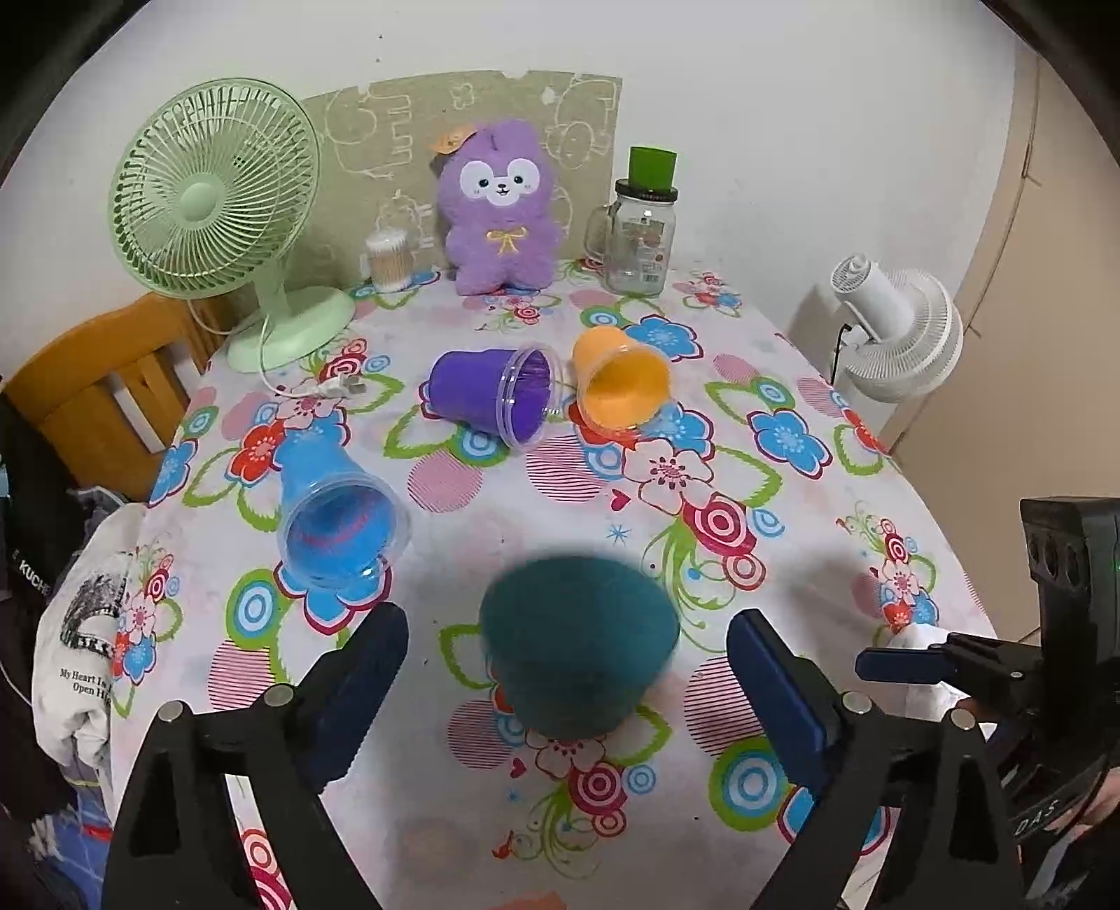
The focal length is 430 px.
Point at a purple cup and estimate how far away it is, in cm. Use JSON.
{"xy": [499, 390], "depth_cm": 26.1}
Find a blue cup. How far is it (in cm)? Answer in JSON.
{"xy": [344, 523], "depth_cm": 26.0}
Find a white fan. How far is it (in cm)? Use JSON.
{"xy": [908, 314], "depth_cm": 53.0}
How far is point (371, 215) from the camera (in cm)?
43.0
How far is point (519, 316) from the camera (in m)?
0.44
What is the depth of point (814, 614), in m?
0.24
